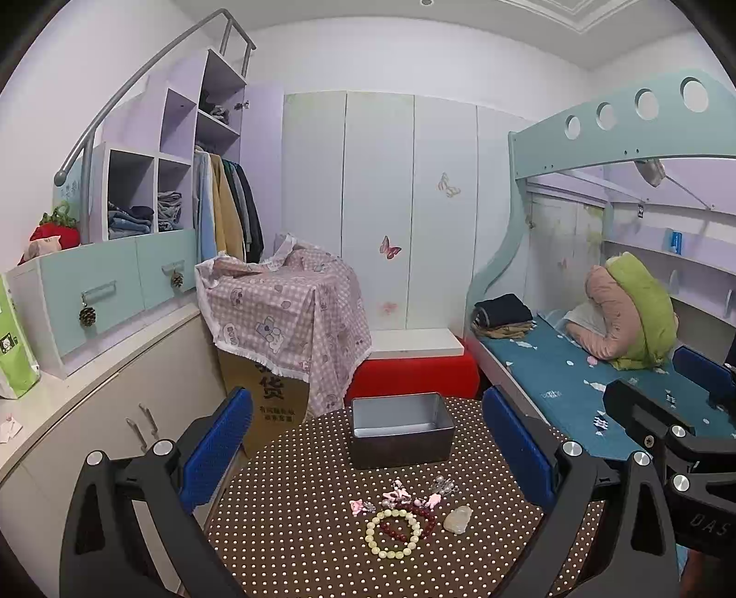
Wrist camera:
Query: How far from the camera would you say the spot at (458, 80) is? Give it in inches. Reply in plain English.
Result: The spot at (458, 80) lies at roughly 54.0 inches from the camera.
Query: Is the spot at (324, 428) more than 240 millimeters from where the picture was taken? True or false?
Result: true
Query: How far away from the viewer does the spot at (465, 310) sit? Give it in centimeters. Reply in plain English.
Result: The spot at (465, 310) has a depth from the camera of 174.6 centimeters.
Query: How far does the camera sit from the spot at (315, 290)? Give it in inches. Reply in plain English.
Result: Seen from the camera, the spot at (315, 290) lies at a depth of 36.3 inches.
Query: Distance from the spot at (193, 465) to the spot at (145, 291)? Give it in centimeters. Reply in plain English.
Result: From the spot at (145, 291) to the spot at (193, 465) it is 93.3 centimeters.
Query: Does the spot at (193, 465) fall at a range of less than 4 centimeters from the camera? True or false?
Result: false
